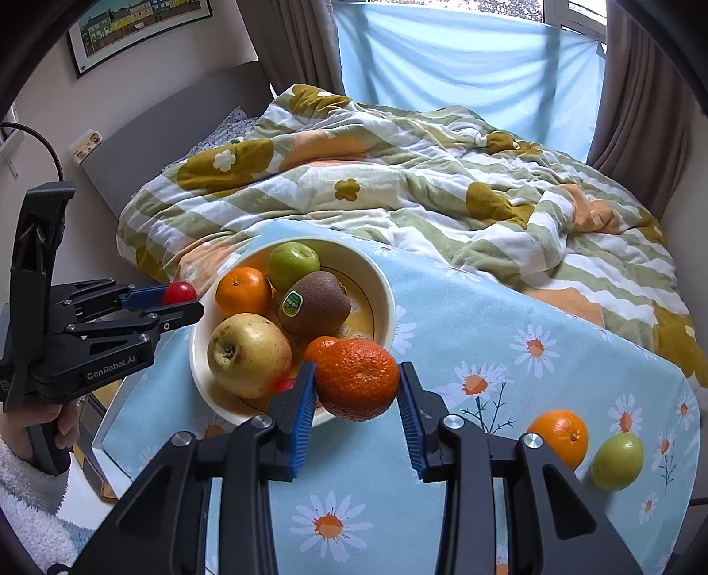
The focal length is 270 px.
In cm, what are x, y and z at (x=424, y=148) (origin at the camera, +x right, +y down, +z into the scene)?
(21.2, -47.0, 71.5)

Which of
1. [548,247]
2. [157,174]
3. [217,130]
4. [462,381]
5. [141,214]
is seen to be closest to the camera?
[462,381]

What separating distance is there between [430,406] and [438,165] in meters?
0.738

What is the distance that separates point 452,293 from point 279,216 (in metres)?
0.561

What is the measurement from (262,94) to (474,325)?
1.603 metres

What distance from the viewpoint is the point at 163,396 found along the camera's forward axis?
23.8 cm

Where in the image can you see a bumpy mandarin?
(357, 379)

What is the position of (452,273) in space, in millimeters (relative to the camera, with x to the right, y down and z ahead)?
(107, -32, 282)

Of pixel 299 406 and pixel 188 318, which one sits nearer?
pixel 299 406

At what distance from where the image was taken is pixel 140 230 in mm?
689

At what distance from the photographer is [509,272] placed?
0.426m

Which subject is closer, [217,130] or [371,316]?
[371,316]

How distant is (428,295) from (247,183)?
73.1 centimetres

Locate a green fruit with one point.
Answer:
[617, 460]

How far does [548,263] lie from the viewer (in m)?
0.445

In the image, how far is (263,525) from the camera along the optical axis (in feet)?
0.140

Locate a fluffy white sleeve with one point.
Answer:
[27,500]

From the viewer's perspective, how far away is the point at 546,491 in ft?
0.144

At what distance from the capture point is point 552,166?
0.658 metres

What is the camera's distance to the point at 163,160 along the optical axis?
2.732ft
